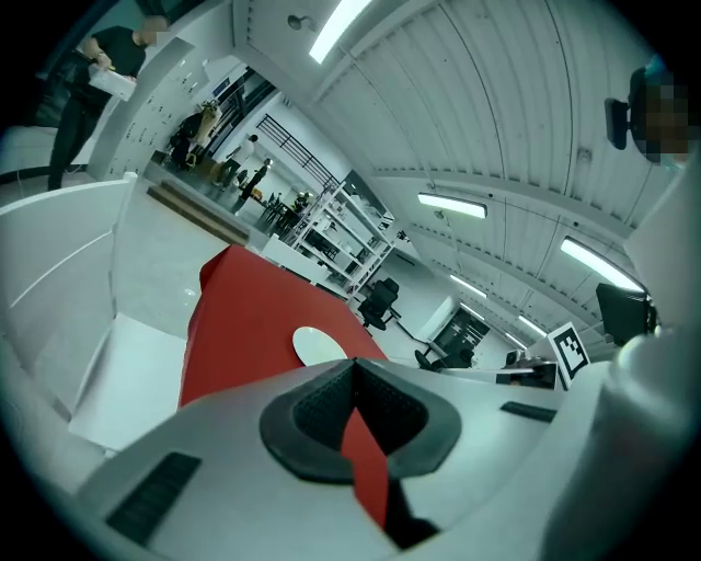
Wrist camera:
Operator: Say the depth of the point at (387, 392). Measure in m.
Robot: 0.072
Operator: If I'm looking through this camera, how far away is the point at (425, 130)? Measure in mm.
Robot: 1332
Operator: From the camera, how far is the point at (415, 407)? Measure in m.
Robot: 0.057
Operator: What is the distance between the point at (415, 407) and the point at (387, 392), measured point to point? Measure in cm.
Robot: 1.8
